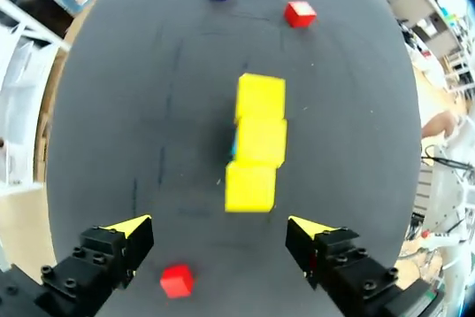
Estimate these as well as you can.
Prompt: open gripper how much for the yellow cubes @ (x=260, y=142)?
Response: roughly 0.034 m

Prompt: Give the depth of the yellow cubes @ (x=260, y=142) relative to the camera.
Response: roughly 0.117 m

